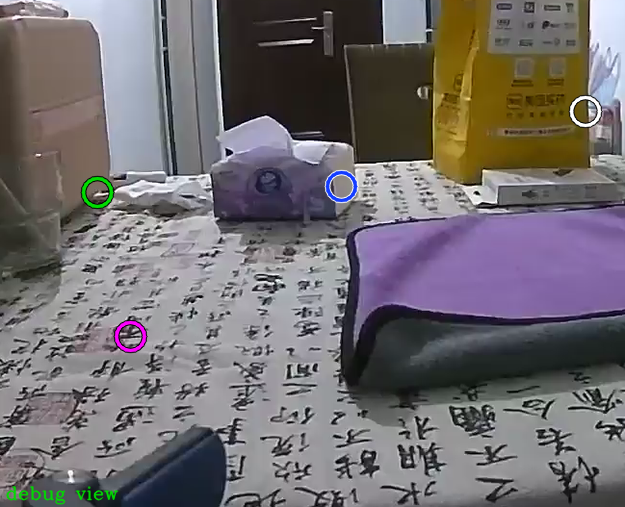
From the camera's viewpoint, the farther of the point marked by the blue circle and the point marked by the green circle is the point marked by the green circle.
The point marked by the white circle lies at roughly 0.834 metres from the camera.
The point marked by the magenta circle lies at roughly 0.467 metres from the camera.
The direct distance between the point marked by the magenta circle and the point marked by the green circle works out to 0.507 metres.
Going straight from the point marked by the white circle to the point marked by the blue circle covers 0.339 metres.
